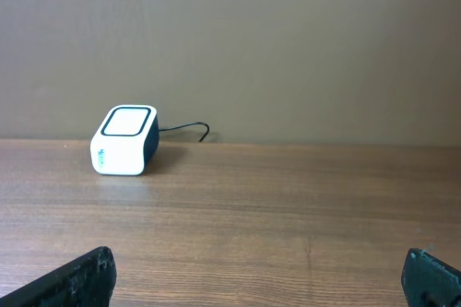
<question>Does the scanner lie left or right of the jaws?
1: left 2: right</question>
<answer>1</answer>
